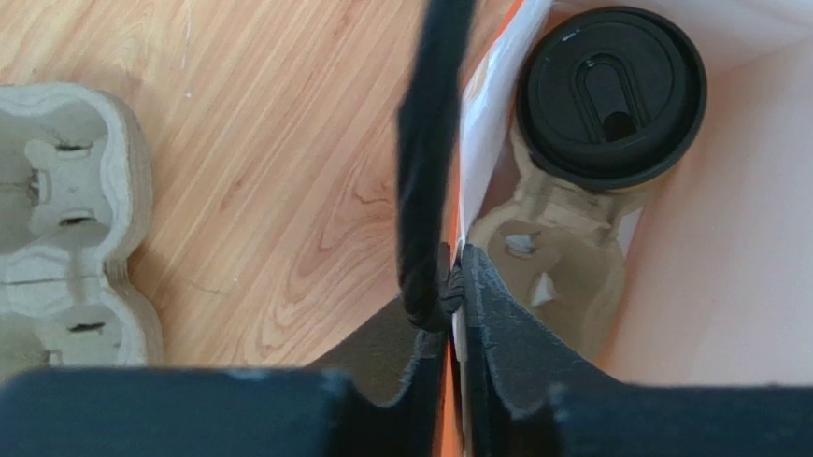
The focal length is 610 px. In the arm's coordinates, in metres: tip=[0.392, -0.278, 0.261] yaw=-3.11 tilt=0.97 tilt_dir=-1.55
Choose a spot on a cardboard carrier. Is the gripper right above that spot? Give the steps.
Cardboard carrier: at (560, 239)
Spot straight below the gripper: (453, 250)
Gap right in the picture ≈ 0.063 m
Gap up in the picture ≈ 0.008 m
Picture right, in the arm's axes = (cos(yaw), sin(yaw)) = (cos(-3.11), sin(-3.11)) = (-1.000, -0.032)
Picture up, in the arm's axes = (-sin(yaw), cos(yaw)) = (0.032, -1.000)
Move = gap right · picture right + gap up · picture up = 0.063 · (-1.000, -0.032) + 0.008 · (0.032, -1.000) = (-0.063, -0.010) m
Goal = tip + move = (0.392, -0.278) + (-0.063, -0.010) = (0.329, -0.288) m
Distance to move = √((-0.063)² + (-0.010)²) = 0.064 m
Lined up (within 0.02 m)? 0.064 ≥ 0.02, so no
